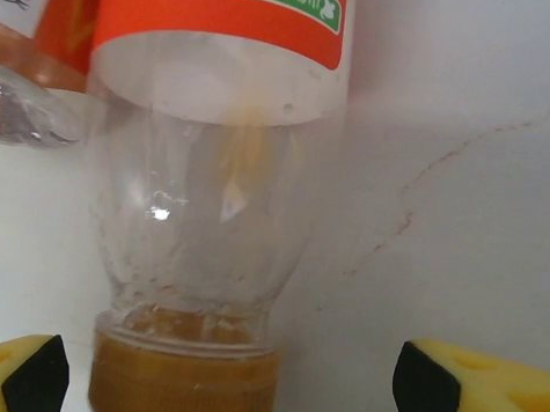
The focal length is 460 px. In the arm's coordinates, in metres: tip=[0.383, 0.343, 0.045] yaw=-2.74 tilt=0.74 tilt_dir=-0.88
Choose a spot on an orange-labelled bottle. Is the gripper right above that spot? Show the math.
Orange-labelled bottle: at (224, 198)
Spot straight below the gripper: (231, 360)
Error right in the picture ≈ 0.002 m
Error up in the picture ≈ 0.031 m
Picture right, in the arm's axes = (cos(yaw), sin(yaw)) = (cos(-2.74), sin(-2.74)) = (-0.920, -0.391)
Picture up, in the arm's axes = (-sin(yaw), cos(yaw)) = (0.391, -0.920)
Move = error right × picture right + error up × picture up = 0.002 × (-0.920, -0.391) + 0.031 × (0.391, -0.920) = (0.010, -0.029) m
New position = tip + move = (0.383, 0.343) + (0.010, -0.029) = (0.393, 0.314) m
Length of the move = √(0.010² + (-0.029)²) = 0.031 m
Lined up (within 0.02 m)? 0.031 ≥ 0.02, so no
